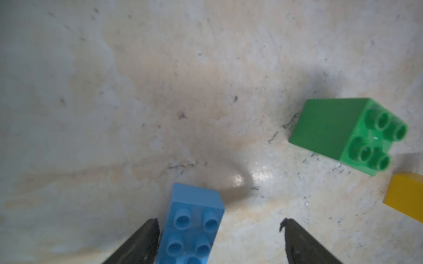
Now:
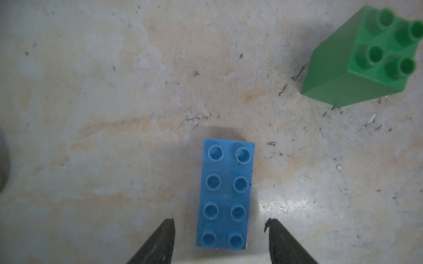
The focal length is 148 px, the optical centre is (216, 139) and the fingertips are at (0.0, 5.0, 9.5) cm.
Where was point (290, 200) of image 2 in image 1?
[264, 233]
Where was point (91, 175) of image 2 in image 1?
[46, 232]
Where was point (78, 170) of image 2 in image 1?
[25, 230]
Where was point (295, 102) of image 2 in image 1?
[282, 150]
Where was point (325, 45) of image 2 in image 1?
[320, 104]
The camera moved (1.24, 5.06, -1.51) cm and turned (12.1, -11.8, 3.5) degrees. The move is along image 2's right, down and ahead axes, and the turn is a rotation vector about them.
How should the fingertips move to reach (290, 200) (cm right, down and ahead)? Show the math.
Same point in image 1: (264, 233)
Lens distortion: small
Corrected for the turn = (264, 233) rotated by (-12.1, 11.8, -3.5) degrees = (324, 294)
Disparity in y = 294 - 200 = 94 px
Pixels from centre = 294 - 139 = 155 px
Depth = (focal length * move down - pixels from centre * move ahead) / disparity = (148 * 5.06 - 155 * (-1.51)) / 94 = (748.88 - (-234.05)) / 94 = 982.93 / 94 = 10.5 cm
Right of the camera ~ 5.2 cm
Down from the camera ~ 4.1 cm
From the fingertips = (right, down, depth) - fingertips = (5.2, 4.1, 10.5) - (0.0, 5.0, 9.5) = (5.2, -0.9, 1.0) cm
Between the fingers? no
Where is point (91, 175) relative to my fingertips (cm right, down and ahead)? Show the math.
Same point in image 1: (46, 232)
Lens distortion: small
Corrected for the turn = (46, 232) rotated by (-12.1, 11.8, -3.5) degrees = (90, 267)
Disparity in y = 267 - 175 = 92 px
Pixels from centre = 267 - 139 = 128 px
Depth = (focal length * move down - pixels from centre * move ahead) / disparity = (148 * 5.06 - 128 * (-1.51)) / 92 = (748.88 - (-193.28)) / 92 = 942.16 / 92 = 10.2 cm
Right of the camera ~ -8.7 cm
Down from the camera ~ 2.3 cm
From the fingertips = (right, down, depth) - fingertips = (-8.7, 2.3, 10.2) - (0.0, 5.0, 9.5) = (-8.7, -2.7, 0.7) cm
Between the fingers? no
